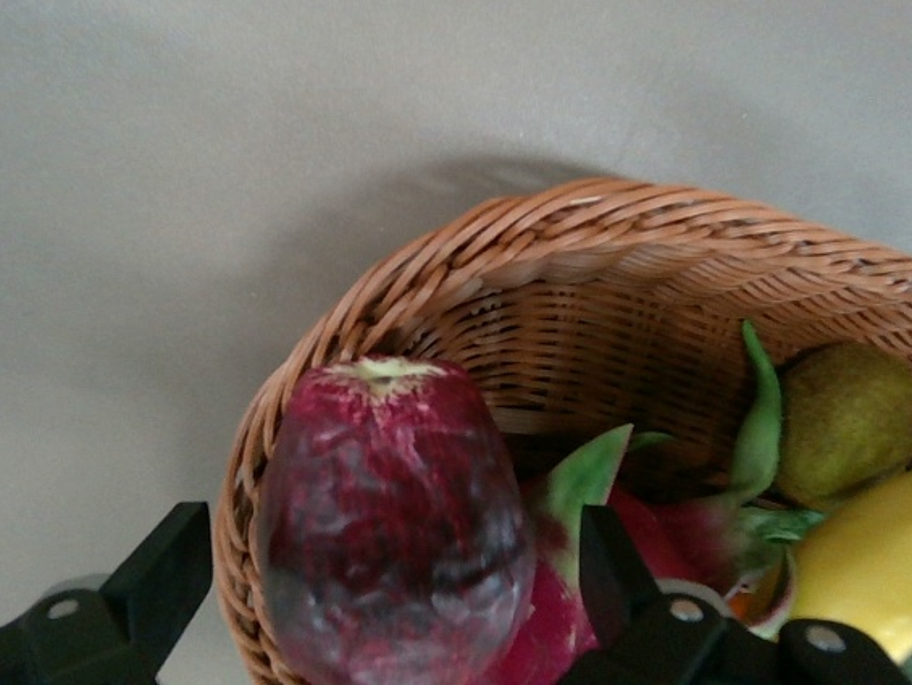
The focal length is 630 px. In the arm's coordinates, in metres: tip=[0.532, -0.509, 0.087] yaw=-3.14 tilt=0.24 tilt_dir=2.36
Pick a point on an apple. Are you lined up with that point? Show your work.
Apple: at (389, 542)
Spot straight below the gripper: (395, 540)
Offset right in the picture ≈ -0.004 m
Offset up in the picture ≈ 0.017 m
Picture right, in the arm's axes = (cos(yaw), sin(yaw)) = (cos(-3.14), sin(-3.14)) = (-1.000, -0.002)
Picture up, in the arm's axes = (-sin(yaw), cos(yaw)) = (0.002, -1.000)
Move = offset right * picture right + offset up * picture up = -0.004 * (-1.000, -0.002) + 0.017 * (0.002, -1.000) = (0.004, -0.017) m
Target = tip + move = (0.532, -0.509) + (0.004, -0.017) = (0.536, -0.526) m
Distance to move = sqrt(0.004^2 + (-0.017)^2) = 0.017 m
Lined up (within 0.02 m)? 0.017 < 0.02, so yes
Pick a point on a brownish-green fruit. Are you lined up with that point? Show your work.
Brownish-green fruit: at (851, 417)
Spot straight below the gripper: (395, 540)
Offset right in the picture ≈ 0.177 m
Offset up in the picture ≈ -0.001 m
Picture right, in the arm's axes = (cos(yaw), sin(yaw)) = (cos(-3.14), sin(-3.14)) = (-1.000, -0.002)
Picture up, in the arm's axes = (-sin(yaw), cos(yaw)) = (0.002, -1.000)
Move = offset right * picture right + offset up * picture up = 0.177 * (-1.000, -0.002) + (-0.001) * (0.002, -1.000) = (-0.177, 0.001) m
Target = tip + move = (0.532, -0.509) + (-0.177, 0.001) = (0.355, -0.508) m
Distance to move = sqrt((-0.177)^2 + 0.001^2) = 0.177 m
Lined up (within 0.02 m)? 0.177 >= 0.02, so no
